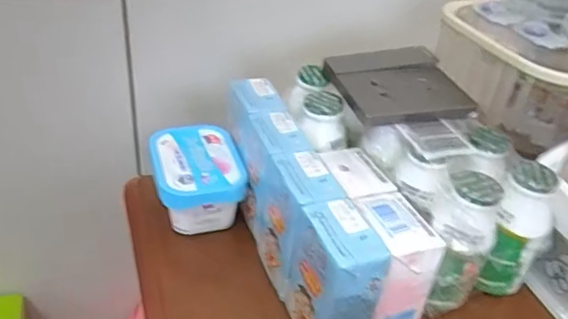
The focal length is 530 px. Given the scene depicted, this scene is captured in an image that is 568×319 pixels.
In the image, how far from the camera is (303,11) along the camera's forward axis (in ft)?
1.90

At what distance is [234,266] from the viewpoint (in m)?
0.38

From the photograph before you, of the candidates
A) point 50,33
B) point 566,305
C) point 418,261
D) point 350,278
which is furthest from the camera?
point 50,33

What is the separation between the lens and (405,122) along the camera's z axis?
37.1cm

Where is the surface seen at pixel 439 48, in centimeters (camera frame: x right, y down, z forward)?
(14.4, -10.2, 49.3)

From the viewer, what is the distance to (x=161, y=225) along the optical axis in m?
0.40

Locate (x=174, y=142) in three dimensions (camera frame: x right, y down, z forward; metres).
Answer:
(-0.085, -0.013, 0.415)

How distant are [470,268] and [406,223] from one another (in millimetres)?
57

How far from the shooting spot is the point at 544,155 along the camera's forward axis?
0.37 metres

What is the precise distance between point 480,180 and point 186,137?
220mm

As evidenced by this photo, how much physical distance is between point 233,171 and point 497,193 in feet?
0.58

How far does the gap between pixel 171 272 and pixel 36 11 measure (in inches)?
11.35

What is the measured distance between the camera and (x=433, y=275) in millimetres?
324

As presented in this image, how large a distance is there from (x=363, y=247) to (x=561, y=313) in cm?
17.6

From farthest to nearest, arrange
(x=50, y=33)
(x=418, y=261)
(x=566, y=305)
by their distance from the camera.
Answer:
(x=50, y=33) → (x=566, y=305) → (x=418, y=261)

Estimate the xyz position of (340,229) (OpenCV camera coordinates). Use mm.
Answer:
(31, 38, 293)

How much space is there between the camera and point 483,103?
1.796ft

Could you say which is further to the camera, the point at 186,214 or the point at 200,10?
the point at 200,10

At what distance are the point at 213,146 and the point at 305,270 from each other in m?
0.15

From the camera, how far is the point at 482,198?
31.3 centimetres

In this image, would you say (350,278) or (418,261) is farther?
(418,261)

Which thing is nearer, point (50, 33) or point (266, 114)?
point (266, 114)

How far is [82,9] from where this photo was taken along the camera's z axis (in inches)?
20.01
